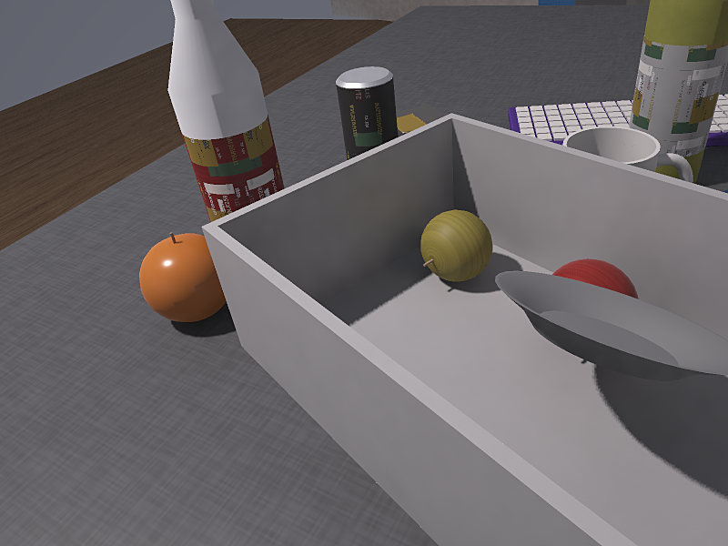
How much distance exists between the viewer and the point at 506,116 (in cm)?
81.1

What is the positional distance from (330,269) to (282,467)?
18.1 cm

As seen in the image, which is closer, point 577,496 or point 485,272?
point 577,496

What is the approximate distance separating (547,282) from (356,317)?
174 millimetres

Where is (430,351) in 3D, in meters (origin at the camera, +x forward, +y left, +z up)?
(0.445, -0.053, -0.062)

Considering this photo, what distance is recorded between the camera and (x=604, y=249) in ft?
1.480

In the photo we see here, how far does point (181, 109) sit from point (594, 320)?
1.149ft

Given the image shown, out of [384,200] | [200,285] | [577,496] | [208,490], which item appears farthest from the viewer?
[384,200]

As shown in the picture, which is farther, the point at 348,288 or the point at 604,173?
the point at 348,288

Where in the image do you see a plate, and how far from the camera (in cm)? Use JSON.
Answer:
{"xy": [615, 328], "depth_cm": 35.4}

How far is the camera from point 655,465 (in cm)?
34.5

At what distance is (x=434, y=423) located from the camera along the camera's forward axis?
256 mm

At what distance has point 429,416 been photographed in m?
0.257

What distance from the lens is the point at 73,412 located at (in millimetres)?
441

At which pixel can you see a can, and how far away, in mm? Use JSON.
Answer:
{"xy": [367, 108], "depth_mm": 635}

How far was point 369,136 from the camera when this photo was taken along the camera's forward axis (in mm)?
654

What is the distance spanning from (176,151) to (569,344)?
2.331 ft

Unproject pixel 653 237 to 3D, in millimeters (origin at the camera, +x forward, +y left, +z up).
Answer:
(412, -212, 26)

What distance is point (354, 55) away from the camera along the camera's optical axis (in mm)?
1146
